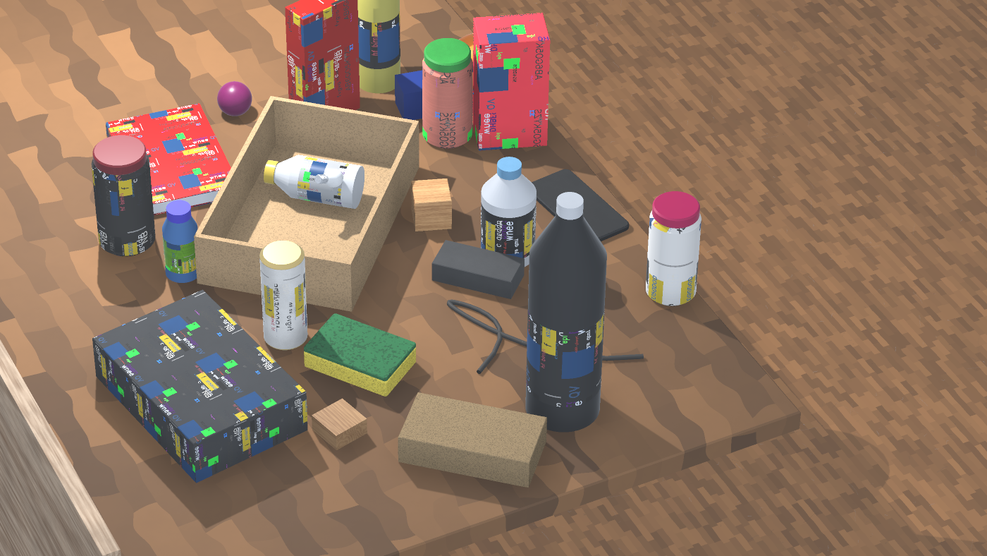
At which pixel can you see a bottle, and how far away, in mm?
(179, 242), 3605 mm

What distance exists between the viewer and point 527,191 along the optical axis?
3620 mm

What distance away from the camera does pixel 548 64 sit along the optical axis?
3.785 m

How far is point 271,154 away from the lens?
384.3 cm

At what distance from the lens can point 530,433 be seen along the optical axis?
3.386 m

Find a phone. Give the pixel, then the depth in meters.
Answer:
[593, 205], 3.761 meters

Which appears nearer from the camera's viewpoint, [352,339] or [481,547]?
[352,339]

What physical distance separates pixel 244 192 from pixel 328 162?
0.116 meters

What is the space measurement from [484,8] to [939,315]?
1.108 metres

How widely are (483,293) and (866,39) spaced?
179.5cm

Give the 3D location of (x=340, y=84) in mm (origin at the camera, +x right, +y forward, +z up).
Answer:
(-202, 3877, 255)

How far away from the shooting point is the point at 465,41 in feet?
12.878

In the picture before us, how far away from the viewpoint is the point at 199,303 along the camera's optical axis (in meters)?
3.521

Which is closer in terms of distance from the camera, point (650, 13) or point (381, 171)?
point (381, 171)

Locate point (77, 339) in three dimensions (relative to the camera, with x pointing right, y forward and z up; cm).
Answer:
(-50.3, 356.4, -7.4)

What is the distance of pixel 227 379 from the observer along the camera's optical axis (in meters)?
3.417

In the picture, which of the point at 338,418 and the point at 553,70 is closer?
the point at 338,418

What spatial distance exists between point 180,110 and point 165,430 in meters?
0.638

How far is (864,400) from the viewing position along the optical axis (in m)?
4.508
